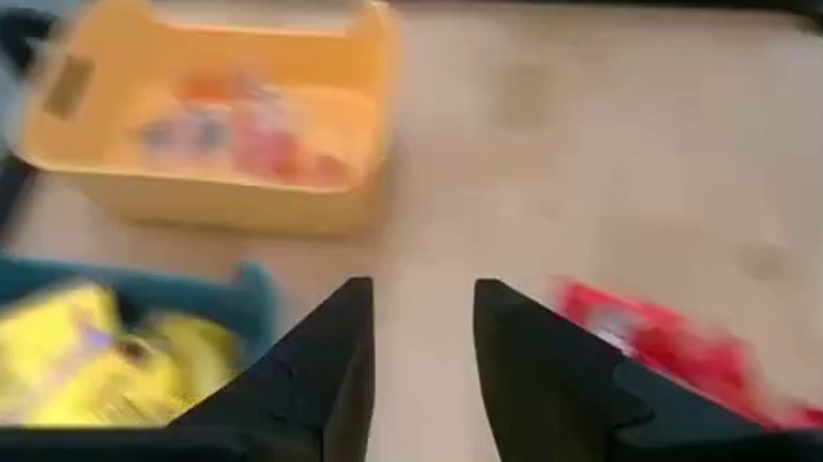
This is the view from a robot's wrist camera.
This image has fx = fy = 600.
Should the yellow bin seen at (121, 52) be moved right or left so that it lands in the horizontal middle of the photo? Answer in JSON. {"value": "right"}
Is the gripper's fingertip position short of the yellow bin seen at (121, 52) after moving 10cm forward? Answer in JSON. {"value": true}
